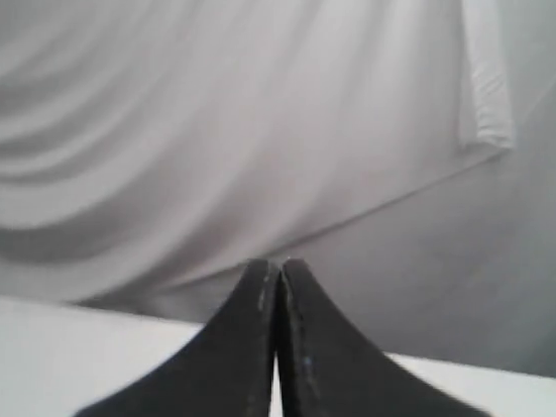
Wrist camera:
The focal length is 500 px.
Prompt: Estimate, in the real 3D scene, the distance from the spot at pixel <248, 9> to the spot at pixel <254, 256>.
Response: 23.7 inches

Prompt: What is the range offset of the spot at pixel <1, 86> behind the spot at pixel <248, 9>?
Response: 7.6 inches

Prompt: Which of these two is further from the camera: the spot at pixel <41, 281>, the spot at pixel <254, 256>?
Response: the spot at pixel <41, 281>

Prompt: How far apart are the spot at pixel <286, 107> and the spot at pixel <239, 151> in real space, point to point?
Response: 6.4 inches

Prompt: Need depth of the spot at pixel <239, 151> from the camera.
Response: 47.2 inches

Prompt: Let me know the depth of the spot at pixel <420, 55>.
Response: 39.1 inches

